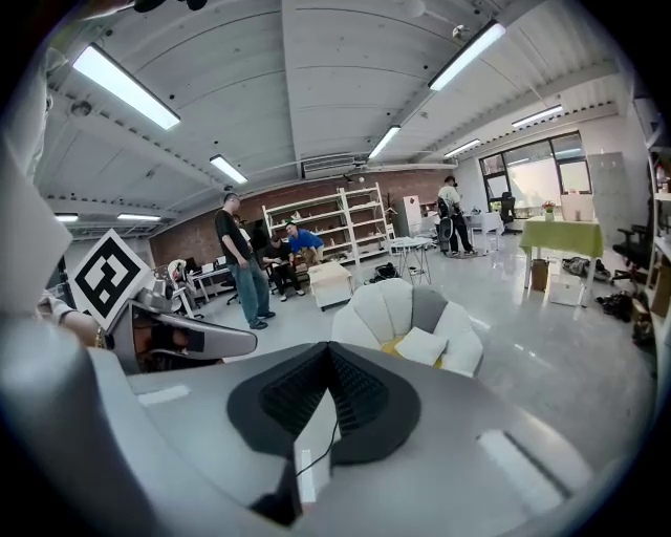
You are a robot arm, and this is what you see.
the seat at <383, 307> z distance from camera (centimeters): 97
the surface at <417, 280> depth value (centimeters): 221
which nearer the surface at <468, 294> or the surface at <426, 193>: surface at <468, 294>
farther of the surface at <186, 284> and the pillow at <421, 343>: surface at <186, 284>
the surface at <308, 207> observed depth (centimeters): 416
